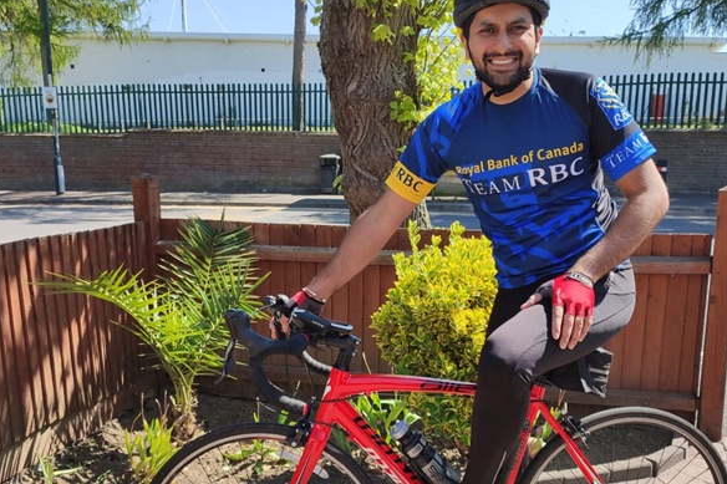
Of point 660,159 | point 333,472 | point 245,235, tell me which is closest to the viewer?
point 333,472

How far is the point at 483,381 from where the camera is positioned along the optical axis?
2215mm

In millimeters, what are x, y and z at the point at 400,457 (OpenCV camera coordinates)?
(131, 769, 2555)

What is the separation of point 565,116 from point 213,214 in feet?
44.7

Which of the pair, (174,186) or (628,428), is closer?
(628,428)

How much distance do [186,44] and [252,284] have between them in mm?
27441

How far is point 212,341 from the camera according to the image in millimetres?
3993

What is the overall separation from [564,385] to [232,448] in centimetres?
127

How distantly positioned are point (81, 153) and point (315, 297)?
65.0ft

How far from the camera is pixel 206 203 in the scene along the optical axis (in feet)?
57.2

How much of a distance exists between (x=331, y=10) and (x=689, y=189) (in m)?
16.0

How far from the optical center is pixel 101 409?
4266 mm

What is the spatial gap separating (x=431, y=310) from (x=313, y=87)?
667 inches

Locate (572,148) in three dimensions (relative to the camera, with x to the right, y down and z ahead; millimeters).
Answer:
(687, -307, 2383)

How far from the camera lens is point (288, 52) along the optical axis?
97.5ft

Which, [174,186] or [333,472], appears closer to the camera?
[333,472]

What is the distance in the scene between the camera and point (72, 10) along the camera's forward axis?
862 inches

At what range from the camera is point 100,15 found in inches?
881

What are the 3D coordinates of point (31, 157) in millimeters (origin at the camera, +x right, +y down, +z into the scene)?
(-9320, -2370, 20628)

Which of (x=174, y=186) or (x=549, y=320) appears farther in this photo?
(x=174, y=186)

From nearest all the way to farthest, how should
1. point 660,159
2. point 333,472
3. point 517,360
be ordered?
point 517,360 < point 333,472 < point 660,159

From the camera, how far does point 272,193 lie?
19581 millimetres

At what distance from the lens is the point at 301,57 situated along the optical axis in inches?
827
